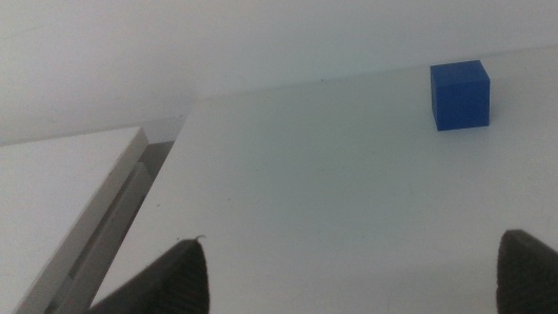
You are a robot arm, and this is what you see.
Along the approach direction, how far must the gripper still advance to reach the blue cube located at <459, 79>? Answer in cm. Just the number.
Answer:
33.7
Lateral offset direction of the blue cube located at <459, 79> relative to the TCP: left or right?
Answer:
right
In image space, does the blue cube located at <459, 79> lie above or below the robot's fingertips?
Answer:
above
